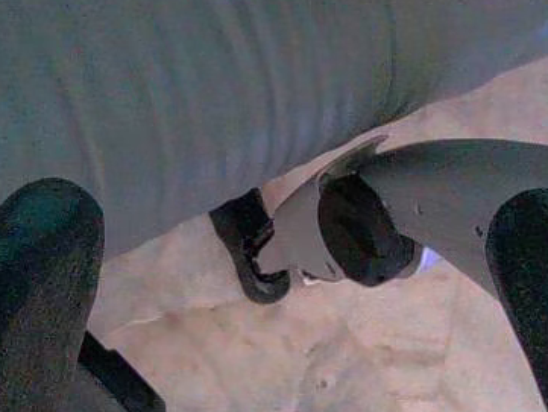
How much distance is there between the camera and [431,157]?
1.310 feet

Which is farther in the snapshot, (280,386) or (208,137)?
(280,386)

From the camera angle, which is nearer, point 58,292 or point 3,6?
point 58,292

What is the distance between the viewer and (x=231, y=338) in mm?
788

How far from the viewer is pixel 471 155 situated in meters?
0.38

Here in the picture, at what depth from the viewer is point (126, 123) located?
27.8 centimetres

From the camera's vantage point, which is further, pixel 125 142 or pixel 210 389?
pixel 210 389

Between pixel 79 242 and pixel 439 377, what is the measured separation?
888 mm

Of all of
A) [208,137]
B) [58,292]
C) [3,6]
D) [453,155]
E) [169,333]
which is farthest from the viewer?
[169,333]

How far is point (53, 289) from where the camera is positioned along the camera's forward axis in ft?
0.26

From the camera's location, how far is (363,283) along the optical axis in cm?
45.0

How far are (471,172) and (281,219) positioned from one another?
0.25m

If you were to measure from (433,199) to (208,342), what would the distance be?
0.47 m

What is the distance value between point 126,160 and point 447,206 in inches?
7.67

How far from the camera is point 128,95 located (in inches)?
10.86

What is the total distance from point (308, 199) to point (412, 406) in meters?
0.51

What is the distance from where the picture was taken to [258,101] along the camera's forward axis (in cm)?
31.4

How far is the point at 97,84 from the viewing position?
0.880 ft

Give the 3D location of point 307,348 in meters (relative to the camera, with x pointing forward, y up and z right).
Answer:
(0.824, -0.190, 0.044)

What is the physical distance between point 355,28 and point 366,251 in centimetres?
16.4

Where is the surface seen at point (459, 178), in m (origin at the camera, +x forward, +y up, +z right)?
(0.372, 0.016, 0.111)

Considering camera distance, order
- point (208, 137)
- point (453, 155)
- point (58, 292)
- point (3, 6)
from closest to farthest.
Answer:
point (58, 292), point (3, 6), point (208, 137), point (453, 155)

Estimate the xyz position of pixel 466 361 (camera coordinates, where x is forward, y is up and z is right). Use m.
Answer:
(0.920, -0.228, 0.283)
